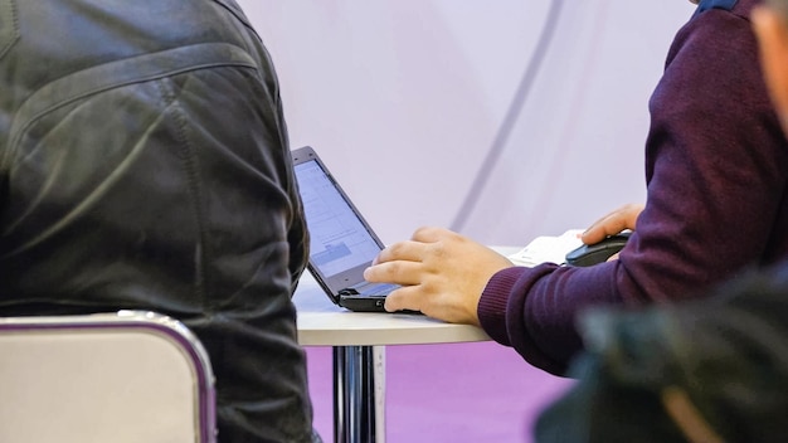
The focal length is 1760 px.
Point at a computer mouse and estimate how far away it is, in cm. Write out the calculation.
Pixel: (597, 251)
Edges: (567, 263), (631, 233)
Span in pixels = sqrt((631 - 567)**2 + (263 - 233)**2) = 71 px
Real span ~ 8.2 cm
Distance from the camera = focal length * real span / span in pixels = 1760 * 8.2 / 71 = 203.3 cm
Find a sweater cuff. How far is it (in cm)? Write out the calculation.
Pixel: (497, 303)
Edges: (491, 337), (504, 269)
Span in pixels = sqrt((504 - 491)**2 + (337 - 269)**2) = 69 px
Real span ~ 7.3 cm
Distance from the camera = focal length * real span / span in pixels = 1760 * 7.3 / 69 = 186.2 cm
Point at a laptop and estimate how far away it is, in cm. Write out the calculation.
Pixel: (337, 238)
Edges: (302, 147), (366, 311)
Span in pixels = sqrt((366 - 302)**2 + (311 - 147)**2) = 176 px
Real span ~ 20.7 cm
Distance from the camera = focal length * real span / span in pixels = 1760 * 20.7 / 176 = 207.0 cm
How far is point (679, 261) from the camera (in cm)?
170.0
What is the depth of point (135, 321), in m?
1.521
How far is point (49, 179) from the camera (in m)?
1.544
